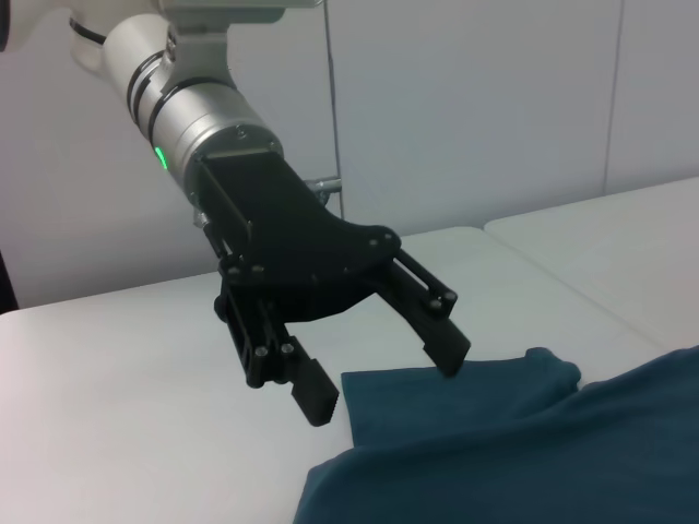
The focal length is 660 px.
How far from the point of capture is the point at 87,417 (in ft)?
1.694

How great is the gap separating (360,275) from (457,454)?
0.688ft

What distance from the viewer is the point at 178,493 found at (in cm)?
43.7

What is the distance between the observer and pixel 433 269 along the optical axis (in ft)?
2.324

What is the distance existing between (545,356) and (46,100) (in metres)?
0.517

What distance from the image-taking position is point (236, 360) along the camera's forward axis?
573 millimetres

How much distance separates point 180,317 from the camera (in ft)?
2.134

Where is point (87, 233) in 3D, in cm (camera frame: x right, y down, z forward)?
(-28.8, -3.3, 71.3)

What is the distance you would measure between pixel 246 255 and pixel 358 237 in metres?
0.050

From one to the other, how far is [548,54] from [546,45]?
1.1cm

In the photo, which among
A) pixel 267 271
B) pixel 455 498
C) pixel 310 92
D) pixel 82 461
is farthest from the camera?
pixel 310 92

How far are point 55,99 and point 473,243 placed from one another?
46.0 cm

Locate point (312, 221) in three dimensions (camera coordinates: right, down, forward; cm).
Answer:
(-2.0, -1.9, 29.5)

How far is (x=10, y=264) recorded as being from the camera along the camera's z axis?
70.6 centimetres

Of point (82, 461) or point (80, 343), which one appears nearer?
point (82, 461)

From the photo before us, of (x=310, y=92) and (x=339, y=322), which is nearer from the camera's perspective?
(x=339, y=322)

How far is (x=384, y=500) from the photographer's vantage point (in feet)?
1.353

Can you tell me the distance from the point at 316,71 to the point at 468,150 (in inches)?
8.20

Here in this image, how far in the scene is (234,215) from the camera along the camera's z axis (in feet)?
0.975

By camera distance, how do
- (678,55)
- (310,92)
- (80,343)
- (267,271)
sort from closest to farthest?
(267,271) → (80,343) → (310,92) → (678,55)

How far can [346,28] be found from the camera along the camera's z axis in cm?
68.4

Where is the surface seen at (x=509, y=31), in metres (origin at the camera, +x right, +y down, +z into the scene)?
(0.168, -0.257, 0.736)

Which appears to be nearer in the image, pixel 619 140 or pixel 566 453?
pixel 566 453
